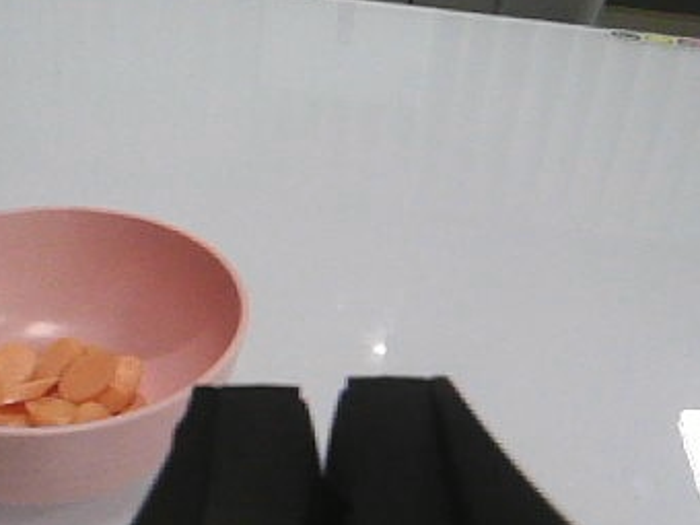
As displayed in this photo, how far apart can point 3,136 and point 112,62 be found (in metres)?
0.141

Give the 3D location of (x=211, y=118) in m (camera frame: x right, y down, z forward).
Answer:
(-0.089, -0.092, 0.640)

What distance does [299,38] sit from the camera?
79.5 cm

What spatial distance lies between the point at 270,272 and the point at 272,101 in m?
0.218

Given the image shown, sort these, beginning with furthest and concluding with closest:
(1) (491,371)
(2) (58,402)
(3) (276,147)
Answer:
(3) (276,147), (1) (491,371), (2) (58,402)

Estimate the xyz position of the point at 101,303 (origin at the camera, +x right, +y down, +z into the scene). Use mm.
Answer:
(-100, 17, 406)

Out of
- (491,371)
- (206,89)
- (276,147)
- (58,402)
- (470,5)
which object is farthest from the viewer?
(470,5)

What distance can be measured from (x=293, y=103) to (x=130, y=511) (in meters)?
0.378

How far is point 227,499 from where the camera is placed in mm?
90

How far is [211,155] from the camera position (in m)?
0.593

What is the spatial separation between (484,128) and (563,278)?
0.603 feet

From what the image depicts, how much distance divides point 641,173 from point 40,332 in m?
0.400

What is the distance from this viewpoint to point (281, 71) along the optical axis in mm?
727

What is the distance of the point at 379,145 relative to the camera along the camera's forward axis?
63.3 centimetres

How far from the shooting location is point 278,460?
0.316ft

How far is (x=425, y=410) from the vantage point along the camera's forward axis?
10.5 cm

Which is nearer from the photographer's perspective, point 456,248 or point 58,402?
point 58,402

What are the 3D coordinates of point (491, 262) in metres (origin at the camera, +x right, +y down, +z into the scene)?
(0.072, 0.000, 0.525)

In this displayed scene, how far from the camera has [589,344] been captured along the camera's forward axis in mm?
474

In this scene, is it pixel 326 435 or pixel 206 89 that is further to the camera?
pixel 206 89

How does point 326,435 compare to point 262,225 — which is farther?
point 262,225

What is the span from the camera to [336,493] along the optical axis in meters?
0.095

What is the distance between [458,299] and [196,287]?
5.92 inches
